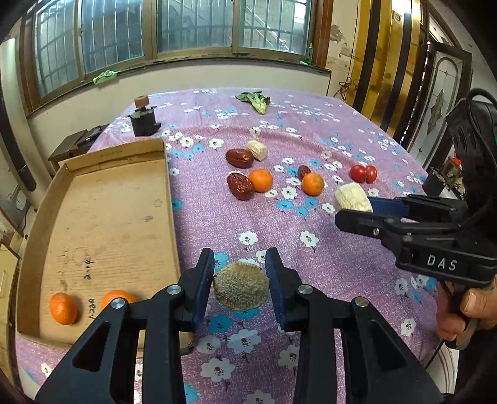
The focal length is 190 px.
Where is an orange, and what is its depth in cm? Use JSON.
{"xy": [261, 177], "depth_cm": 25.3}
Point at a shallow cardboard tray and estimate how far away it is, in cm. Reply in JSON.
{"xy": [102, 232], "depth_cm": 19.3}
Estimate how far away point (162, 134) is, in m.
0.380
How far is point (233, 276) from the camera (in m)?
0.101
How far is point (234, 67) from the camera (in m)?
1.110
